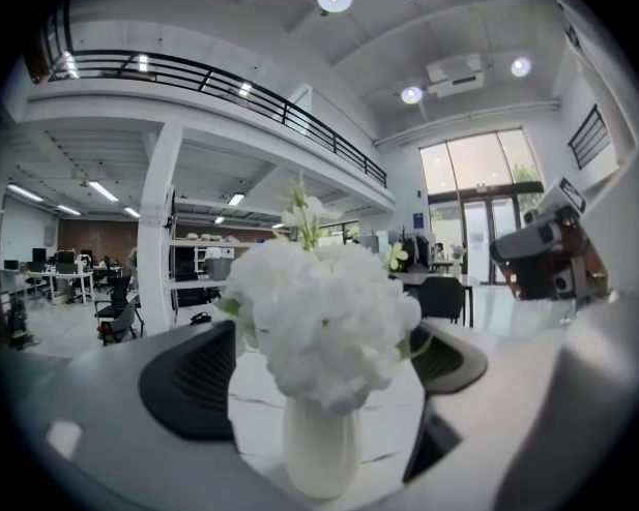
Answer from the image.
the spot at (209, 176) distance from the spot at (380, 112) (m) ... 5.55
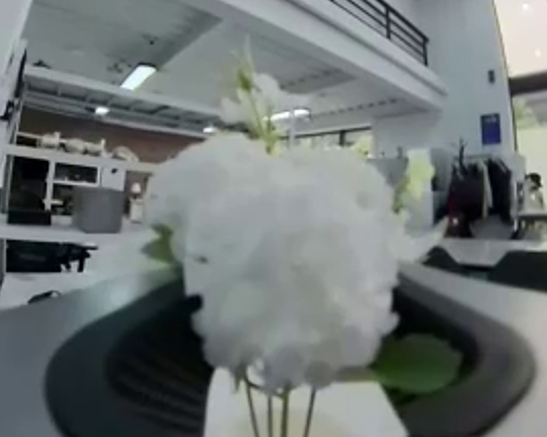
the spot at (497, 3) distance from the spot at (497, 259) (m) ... 4.84
